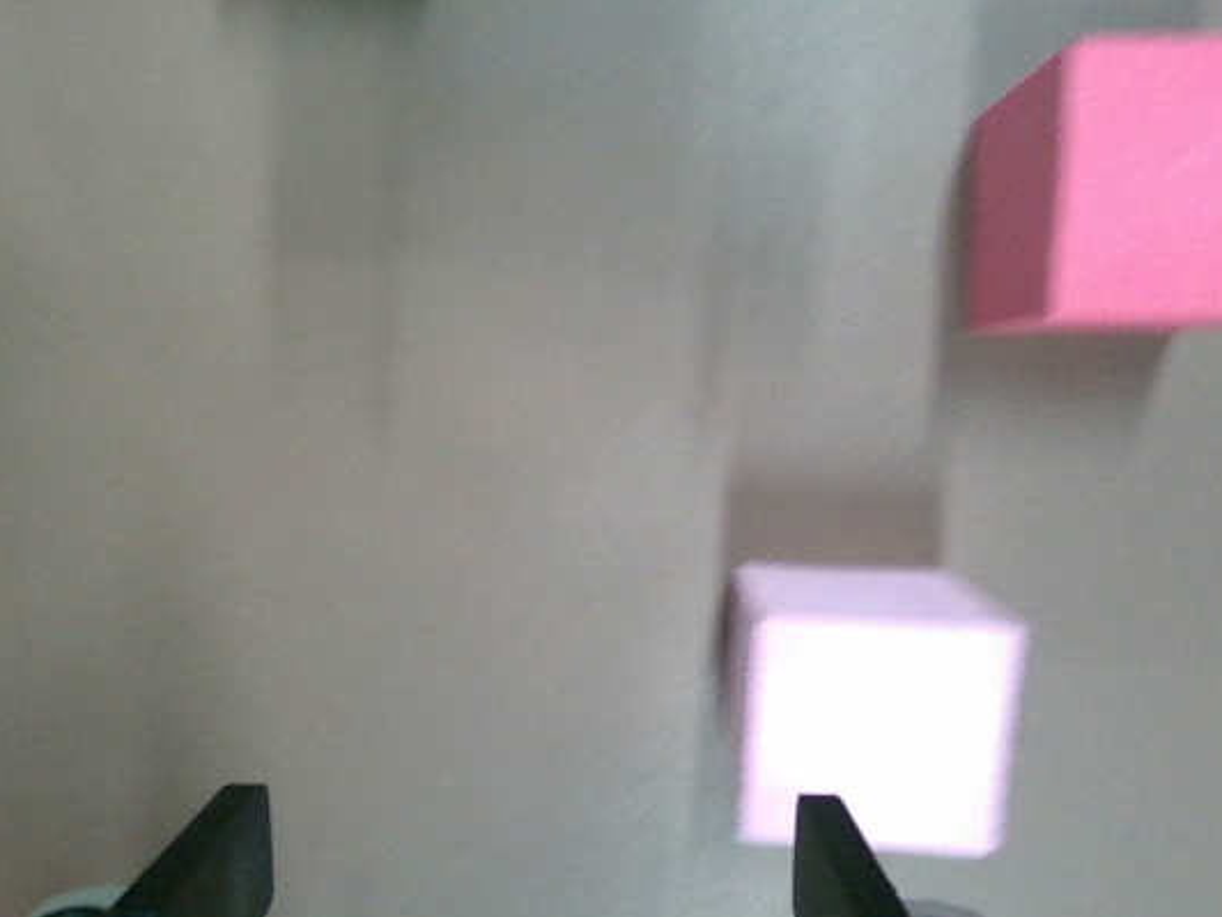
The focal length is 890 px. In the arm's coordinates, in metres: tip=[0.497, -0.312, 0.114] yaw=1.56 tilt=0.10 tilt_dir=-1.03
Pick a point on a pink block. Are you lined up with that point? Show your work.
Pink block: at (1147, 171)
Spot straight below the gripper: (589, 644)
Gap right in the picture ≈ 0.132 m
Gap up in the picture ≈ 0.127 m
Picture right, in the arm's axes = (cos(yaw), sin(yaw)) = (cos(1.56), sin(1.56)) = (0.011, 1.000)
Picture up, in the arm's axes = (-sin(yaw), cos(yaw)) = (-1.000, 0.011)
Move = gap right × picture right + gap up × picture up = 0.132 × (0.011, 1.000) + 0.127 × (-1.000, 0.011) = (-0.126, 0.133) m
New position = tip + move = (0.497, -0.312) + (-0.126, 0.133) = (0.371, -0.179) m
Length of the move = √((-0.126)² + 0.133²) = 0.183 m
Lined up (within 0.02 m)? 0.183 ≥ 0.02, so no
